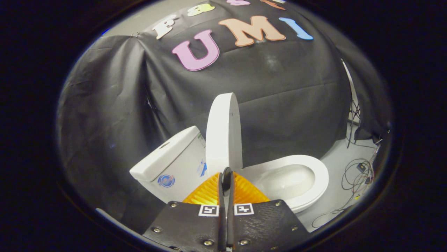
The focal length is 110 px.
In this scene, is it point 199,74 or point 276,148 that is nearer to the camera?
point 199,74

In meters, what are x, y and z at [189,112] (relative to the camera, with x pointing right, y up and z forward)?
(-0.257, 0.145, 0.766)

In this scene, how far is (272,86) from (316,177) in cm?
59.3

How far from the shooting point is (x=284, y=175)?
444 mm

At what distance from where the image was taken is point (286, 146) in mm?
730

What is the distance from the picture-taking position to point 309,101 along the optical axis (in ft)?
1.877

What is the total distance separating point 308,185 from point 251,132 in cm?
51.5

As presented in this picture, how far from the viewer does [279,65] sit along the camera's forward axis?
0.533 m

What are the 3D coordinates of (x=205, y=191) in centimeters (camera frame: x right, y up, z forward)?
(-2.0, -6.7, 9.6)

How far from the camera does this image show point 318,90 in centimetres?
51.7

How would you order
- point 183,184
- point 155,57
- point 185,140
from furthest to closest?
point 155,57
point 185,140
point 183,184

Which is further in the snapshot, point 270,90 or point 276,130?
point 276,130

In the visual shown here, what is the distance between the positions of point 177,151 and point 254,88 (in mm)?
568

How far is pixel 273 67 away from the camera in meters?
0.547

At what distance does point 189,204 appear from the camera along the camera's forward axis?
0.067 metres

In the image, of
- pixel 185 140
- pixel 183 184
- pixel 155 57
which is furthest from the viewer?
pixel 155 57

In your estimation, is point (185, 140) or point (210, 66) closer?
point (185, 140)

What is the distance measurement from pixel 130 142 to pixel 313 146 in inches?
46.22

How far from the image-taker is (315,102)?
56.4 centimetres

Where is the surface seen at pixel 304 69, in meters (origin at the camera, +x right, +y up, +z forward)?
(0.494, 0.440, 0.491)

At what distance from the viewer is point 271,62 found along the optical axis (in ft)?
1.756

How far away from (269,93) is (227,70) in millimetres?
301

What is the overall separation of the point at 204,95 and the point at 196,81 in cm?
12.7
